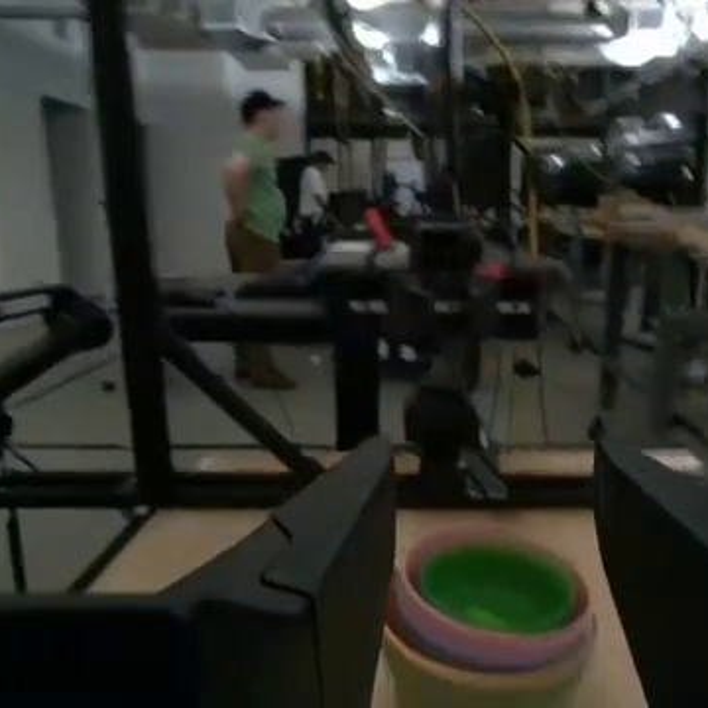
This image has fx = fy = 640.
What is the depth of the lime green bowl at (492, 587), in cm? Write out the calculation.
Real size ~ 12.1 cm
Edge pixels: (422, 575), (574, 601)
Size in the image = sqrt((574 - 422)**2 + (601 - 575)**2) = 154 px
Depth = focal length * real size / size in the image = 640 * 12.1 / 154 = 50.3 cm
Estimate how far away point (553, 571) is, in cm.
52.3
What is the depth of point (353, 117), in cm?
434.9
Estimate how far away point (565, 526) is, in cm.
76.3
